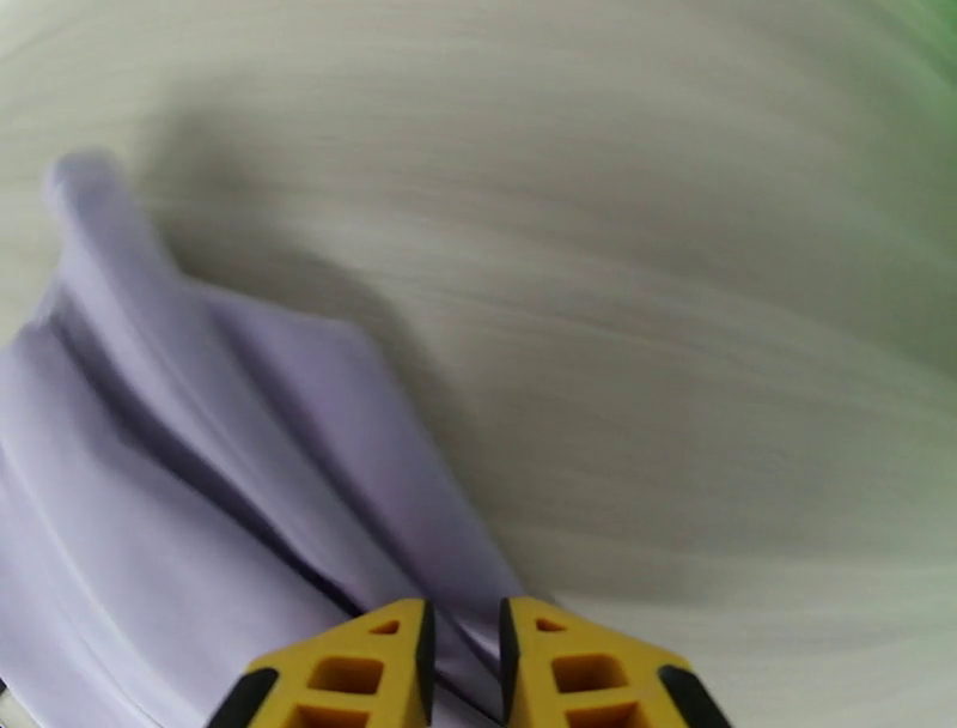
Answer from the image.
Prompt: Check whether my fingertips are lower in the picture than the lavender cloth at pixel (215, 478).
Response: Yes.

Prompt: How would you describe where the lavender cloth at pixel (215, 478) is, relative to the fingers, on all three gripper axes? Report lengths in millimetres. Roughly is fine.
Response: 58 millimeters left, 20 millimeters up and 17 millimeters forward to get there.

